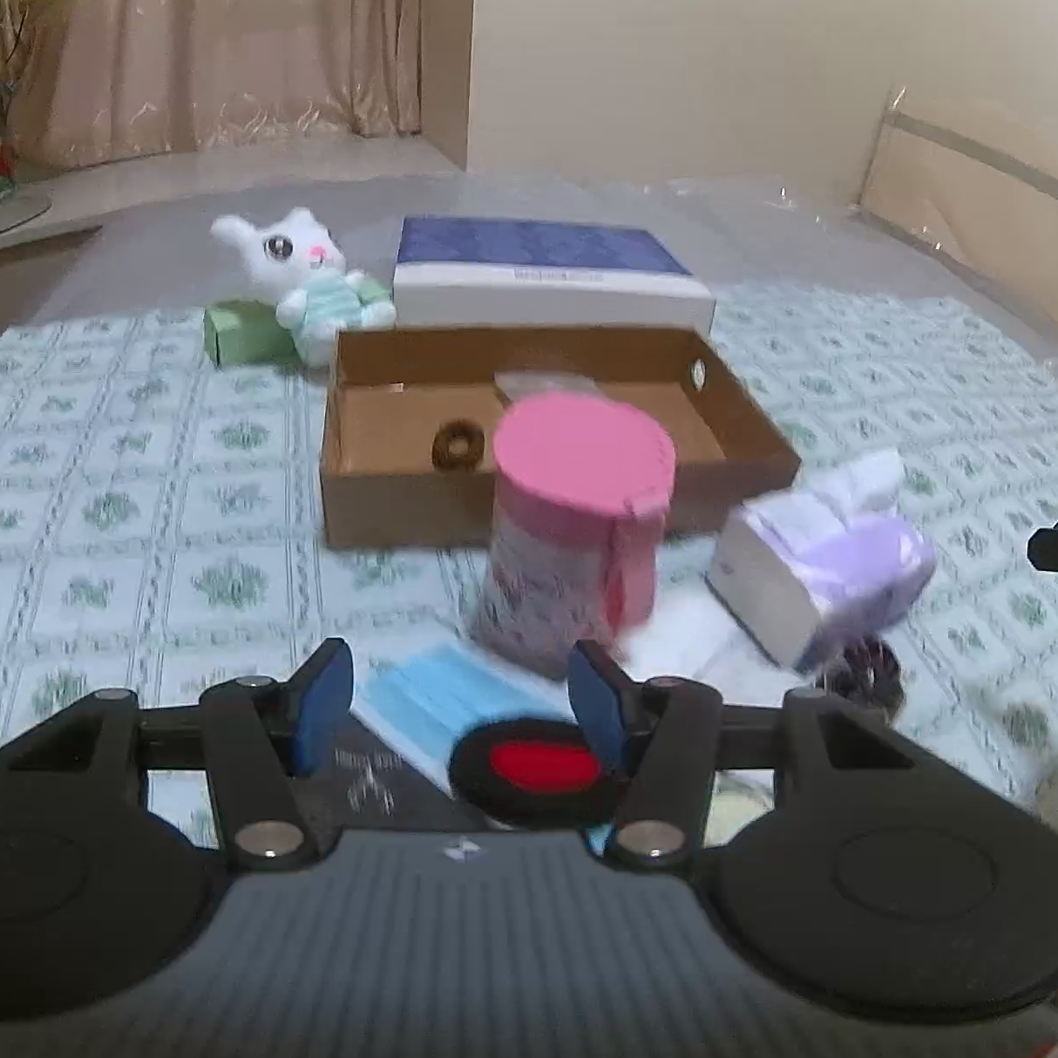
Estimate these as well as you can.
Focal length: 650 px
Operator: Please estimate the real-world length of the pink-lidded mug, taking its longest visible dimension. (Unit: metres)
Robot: 0.159
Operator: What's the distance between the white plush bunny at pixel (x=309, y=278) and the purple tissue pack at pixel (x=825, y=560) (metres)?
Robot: 0.490
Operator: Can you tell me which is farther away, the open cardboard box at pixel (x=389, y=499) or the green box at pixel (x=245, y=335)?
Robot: green box
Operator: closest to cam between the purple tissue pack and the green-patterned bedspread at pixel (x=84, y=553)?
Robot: purple tissue pack
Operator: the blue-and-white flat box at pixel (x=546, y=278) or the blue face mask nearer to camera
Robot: blue face mask
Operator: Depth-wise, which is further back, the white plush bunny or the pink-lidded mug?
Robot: white plush bunny
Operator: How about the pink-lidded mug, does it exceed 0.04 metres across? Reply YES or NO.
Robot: YES
